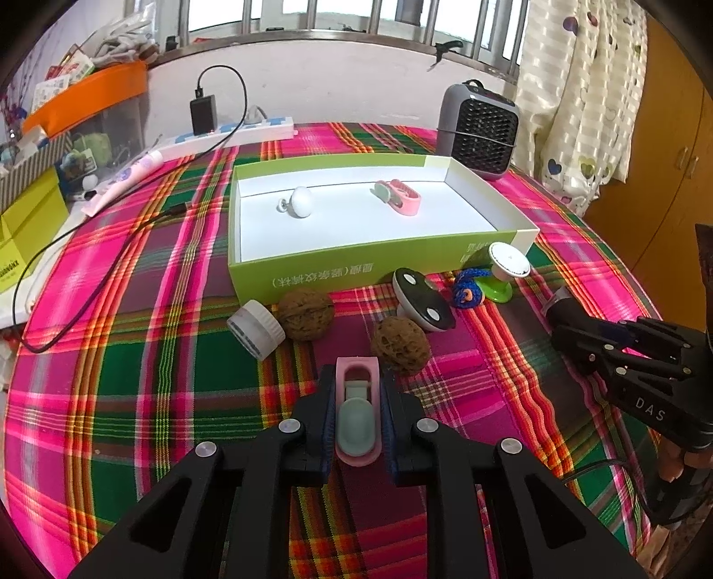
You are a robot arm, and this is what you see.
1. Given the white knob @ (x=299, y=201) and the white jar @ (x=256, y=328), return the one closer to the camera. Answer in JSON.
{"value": "white jar"}
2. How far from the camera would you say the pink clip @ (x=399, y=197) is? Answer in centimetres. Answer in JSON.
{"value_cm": 22.7}
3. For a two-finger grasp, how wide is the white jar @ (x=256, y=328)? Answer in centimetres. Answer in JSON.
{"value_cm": 2.6}
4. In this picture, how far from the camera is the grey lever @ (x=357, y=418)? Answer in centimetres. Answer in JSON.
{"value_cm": 9.6}
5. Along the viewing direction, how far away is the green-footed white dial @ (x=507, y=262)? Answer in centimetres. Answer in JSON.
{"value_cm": 16.0}
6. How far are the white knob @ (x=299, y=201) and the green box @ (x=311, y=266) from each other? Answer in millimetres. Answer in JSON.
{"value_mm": 87}
